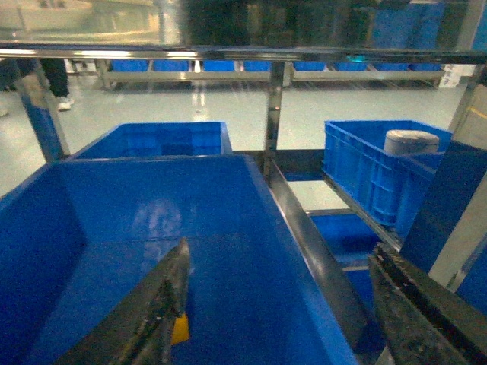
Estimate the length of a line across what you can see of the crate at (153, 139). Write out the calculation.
Real size ≈ 33.2 cm
Endpoints: (94, 141), (228, 137)
Size in the image = √((228 − 94)² + (141 − 137)²) = 134 px
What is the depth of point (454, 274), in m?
0.244
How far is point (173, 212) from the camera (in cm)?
59.3
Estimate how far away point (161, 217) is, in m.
0.593
